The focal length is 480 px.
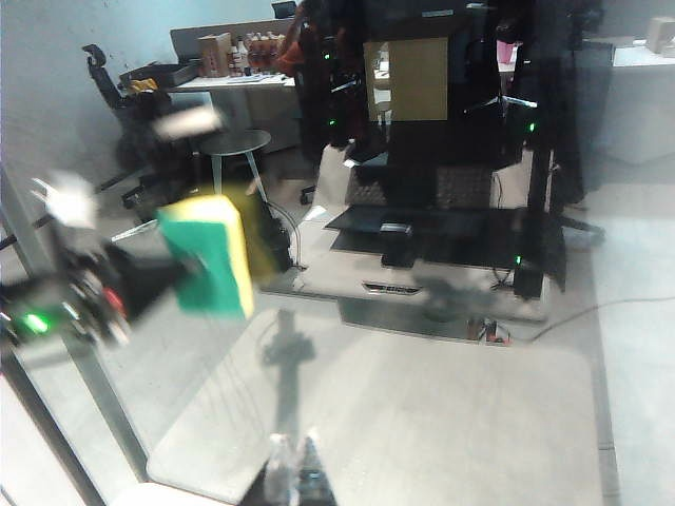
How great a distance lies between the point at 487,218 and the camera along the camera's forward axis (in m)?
1.328

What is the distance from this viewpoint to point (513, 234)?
1243mm

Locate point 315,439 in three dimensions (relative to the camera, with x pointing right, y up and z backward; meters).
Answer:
(-0.048, -0.330, -0.845)

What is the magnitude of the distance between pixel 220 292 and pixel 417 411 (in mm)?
545

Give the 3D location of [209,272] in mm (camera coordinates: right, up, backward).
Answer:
(-128, -20, -457)

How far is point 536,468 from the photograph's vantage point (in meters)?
0.755

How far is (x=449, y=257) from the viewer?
1.246m

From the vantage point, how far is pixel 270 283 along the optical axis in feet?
4.127

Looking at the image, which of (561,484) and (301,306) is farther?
(301,306)

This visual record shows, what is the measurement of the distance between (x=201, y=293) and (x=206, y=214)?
7.9cm

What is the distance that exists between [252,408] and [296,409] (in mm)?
88

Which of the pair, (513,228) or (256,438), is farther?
(513,228)

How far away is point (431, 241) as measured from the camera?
1243 mm

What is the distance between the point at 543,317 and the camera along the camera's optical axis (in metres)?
1.060

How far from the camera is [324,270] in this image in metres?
1.266

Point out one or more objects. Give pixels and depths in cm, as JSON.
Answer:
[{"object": "sponge", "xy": [211, 254], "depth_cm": 44.8}]

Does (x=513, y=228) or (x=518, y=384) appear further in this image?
(x=513, y=228)

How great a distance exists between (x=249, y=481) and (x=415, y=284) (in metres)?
0.585
